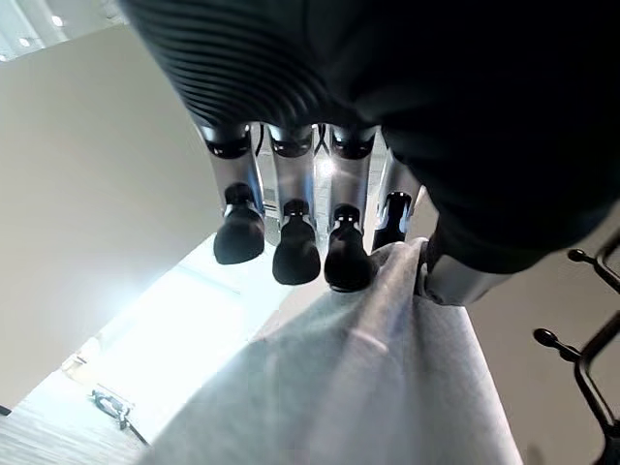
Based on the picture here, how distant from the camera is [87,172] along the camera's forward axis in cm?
96.4

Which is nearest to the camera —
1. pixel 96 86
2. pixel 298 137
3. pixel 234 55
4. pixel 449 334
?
pixel 234 55

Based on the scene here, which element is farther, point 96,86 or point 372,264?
point 96,86

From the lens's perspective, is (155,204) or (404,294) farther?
(155,204)

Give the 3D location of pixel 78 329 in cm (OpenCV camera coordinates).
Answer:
(-84.1, 28.3, 107.6)

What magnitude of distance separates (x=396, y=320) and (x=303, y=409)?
0.134 ft

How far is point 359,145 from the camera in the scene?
0.12 m

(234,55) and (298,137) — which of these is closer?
(234,55)

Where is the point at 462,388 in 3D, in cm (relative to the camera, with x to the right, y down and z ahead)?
(4.2, 4.0, 8.8)

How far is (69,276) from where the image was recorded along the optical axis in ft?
3.30

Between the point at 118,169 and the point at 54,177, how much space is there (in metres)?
0.18

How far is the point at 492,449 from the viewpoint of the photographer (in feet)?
0.26

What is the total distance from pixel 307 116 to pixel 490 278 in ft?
0.23

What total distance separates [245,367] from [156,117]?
123.1 centimetres

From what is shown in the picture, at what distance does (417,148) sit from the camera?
0.06m

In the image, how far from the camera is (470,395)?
8.7 centimetres

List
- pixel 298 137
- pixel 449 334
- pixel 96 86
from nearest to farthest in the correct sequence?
pixel 449 334, pixel 298 137, pixel 96 86

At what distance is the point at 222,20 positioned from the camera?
0.06 m

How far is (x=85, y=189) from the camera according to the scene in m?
0.97

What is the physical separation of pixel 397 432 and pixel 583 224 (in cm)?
6.5

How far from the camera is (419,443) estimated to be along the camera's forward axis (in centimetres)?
7.9

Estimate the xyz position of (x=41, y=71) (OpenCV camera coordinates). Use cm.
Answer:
(-75.0, -48.7, 81.7)
